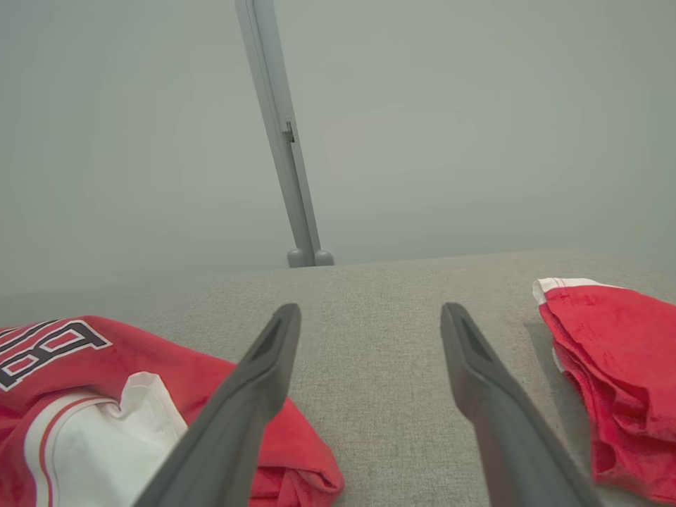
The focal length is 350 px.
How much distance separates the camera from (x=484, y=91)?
1.918 feet

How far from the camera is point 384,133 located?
0.64 metres

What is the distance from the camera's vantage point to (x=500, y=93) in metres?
0.58

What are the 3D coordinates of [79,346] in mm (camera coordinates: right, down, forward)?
(-169, 61, 231)

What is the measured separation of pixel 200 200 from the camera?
77.3 centimetres

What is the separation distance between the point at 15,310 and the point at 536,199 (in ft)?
2.81

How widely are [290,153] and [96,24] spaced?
1.257 ft

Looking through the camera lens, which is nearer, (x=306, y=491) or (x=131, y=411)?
(x=306, y=491)

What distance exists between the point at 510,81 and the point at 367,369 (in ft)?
1.79

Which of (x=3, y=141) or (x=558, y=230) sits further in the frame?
(x=3, y=141)

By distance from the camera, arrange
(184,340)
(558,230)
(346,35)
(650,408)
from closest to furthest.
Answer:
(650,408), (184,340), (346,35), (558,230)

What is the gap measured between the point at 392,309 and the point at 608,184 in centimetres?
55.9

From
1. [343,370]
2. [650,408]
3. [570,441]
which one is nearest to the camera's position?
[650,408]

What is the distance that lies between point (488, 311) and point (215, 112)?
1.993 feet

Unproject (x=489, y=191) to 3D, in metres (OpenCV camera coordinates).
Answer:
(0.289, -0.118, 0.661)

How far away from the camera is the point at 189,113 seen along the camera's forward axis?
69.0 centimetres

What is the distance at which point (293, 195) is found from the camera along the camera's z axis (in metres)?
0.74

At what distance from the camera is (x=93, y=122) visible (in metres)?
0.72

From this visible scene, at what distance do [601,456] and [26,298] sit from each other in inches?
27.65

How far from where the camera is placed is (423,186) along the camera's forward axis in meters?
0.68

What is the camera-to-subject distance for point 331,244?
767mm

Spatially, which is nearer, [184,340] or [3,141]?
[184,340]

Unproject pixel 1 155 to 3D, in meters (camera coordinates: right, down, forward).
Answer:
(-0.717, -0.207, 0.778)
